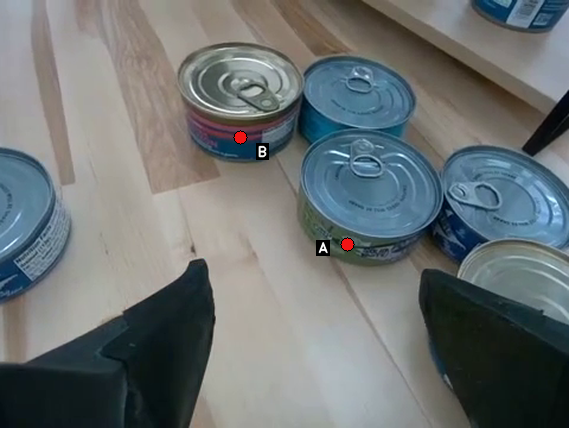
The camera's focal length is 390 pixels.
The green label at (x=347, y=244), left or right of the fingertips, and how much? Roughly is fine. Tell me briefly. Estimate: 2 cm right.
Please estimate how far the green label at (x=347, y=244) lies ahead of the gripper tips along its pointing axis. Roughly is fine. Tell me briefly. 10 cm ahead.
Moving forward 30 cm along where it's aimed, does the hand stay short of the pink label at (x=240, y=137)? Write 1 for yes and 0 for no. 0
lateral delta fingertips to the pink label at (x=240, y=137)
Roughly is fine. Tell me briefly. Probably 4 cm left.
